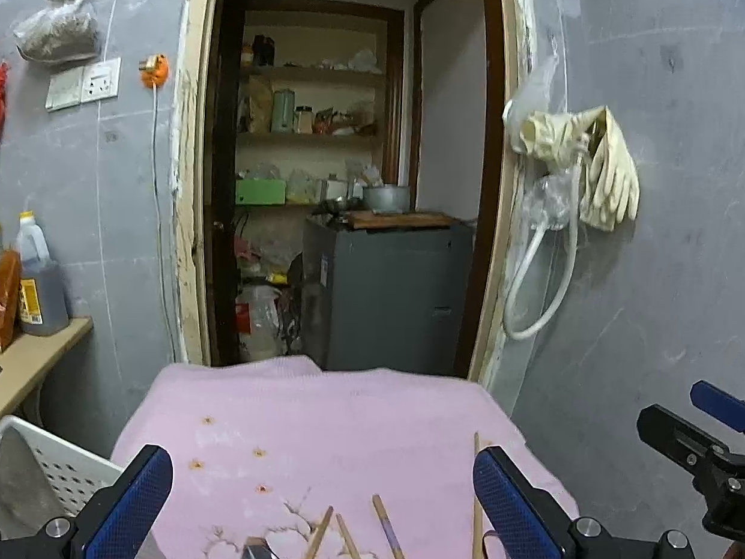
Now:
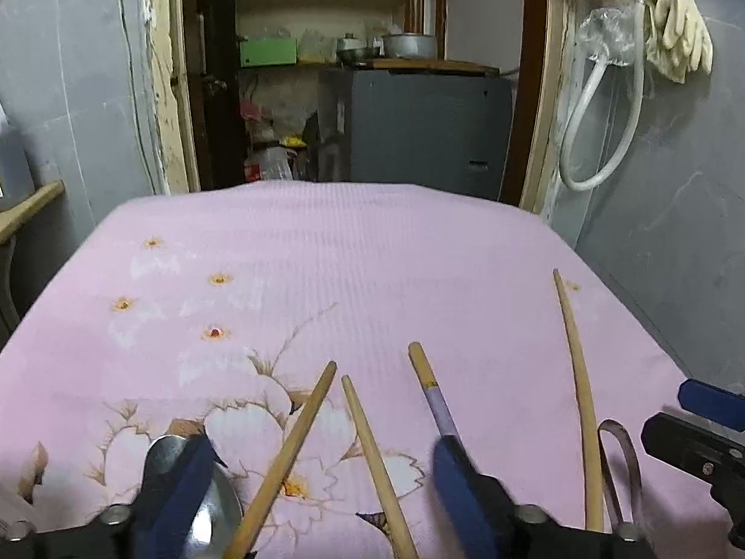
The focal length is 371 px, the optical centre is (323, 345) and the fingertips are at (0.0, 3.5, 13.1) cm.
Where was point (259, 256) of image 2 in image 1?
[282, 437]
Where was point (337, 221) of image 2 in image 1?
[333, 410]
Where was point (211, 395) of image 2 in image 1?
[265, 524]
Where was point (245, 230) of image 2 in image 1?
[270, 415]
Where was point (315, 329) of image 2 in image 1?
[320, 487]
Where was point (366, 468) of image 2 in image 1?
out of view
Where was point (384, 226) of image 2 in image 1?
[362, 412]
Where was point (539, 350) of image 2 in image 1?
[456, 489]
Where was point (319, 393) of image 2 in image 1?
[324, 523]
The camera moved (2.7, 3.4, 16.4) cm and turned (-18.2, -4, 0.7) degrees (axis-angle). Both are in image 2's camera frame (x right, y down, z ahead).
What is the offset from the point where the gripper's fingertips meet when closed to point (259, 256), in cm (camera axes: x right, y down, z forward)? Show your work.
Match in image 1: (282, 437)
Lens distortion: too large to triangulate
Depth by eye ≈ 25.1 cm
Right of the camera ≈ -4.5 cm
Down from the camera ≈ -6.2 cm
Offset = (right, down, depth) − fingertips = (-4.5, -6.2, 25.1) − (0.0, 3.5, 13.1) = (-4.5, -9.7, 12.0) cm
Would closing now pinch that exact spot? no
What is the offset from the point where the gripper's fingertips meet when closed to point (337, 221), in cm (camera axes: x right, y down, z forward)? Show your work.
Match in image 1: (333, 410)
Lens distortion: too large to triangulate
Depth by eye ≈ 28.5 cm
Right of the camera ≈ 1.1 cm
Down from the camera ≈ -9.9 cm
Offset = (right, down, depth) − fingertips = (1.1, -9.9, 28.5) − (0.0, 3.5, 13.1) = (1.1, -13.4, 15.4) cm
Would closing now pinch that exact spot? no
